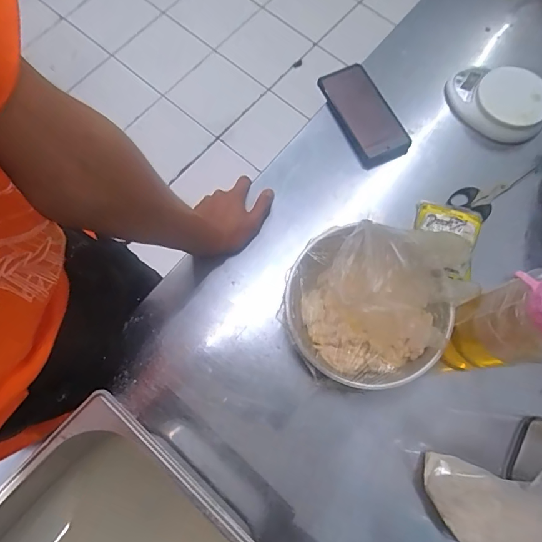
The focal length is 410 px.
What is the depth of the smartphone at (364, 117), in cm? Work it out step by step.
Opposite edges: (337, 70), (391, 160)
Actual size across the line of sight ≈ 16.2 cm
Apparent size = sqrt((391 - 337)^2 + (160 - 70)^2) = 105 px
Depth = focal length * actual size / apparent size = 410 * 16.2 / 105 = 63.3 cm
